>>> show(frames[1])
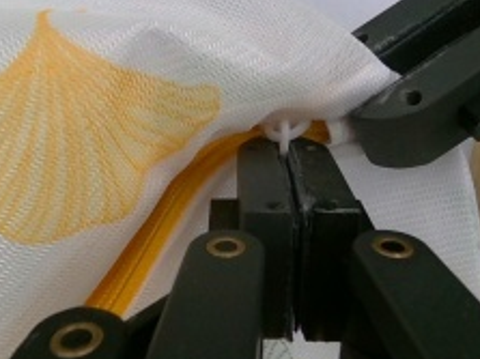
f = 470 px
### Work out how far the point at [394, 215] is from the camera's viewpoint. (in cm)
approx. 15.6 cm

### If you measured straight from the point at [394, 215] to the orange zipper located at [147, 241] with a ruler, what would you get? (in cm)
approx. 8.5 cm

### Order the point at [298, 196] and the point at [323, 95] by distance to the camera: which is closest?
the point at [298, 196]

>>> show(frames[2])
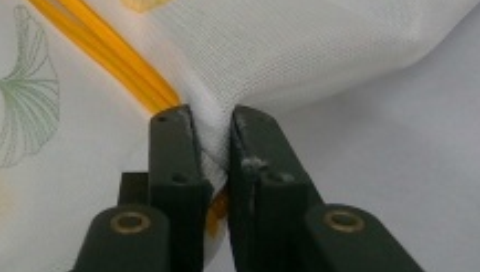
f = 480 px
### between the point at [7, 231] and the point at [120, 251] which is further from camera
the point at [7, 231]

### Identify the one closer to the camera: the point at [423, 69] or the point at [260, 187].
the point at [260, 187]

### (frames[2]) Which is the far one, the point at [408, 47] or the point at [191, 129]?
the point at [408, 47]

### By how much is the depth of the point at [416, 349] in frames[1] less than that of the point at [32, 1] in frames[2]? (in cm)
11.7 cm

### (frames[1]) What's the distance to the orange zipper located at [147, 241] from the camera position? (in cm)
approx. 11.6 cm

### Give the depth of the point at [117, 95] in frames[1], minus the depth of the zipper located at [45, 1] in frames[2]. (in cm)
-5.7 cm

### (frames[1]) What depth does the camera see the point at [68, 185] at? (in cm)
approx. 9.9 cm

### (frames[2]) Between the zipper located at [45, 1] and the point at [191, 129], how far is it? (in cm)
approx. 10.3 cm

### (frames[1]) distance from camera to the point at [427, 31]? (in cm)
approx. 14.9 cm

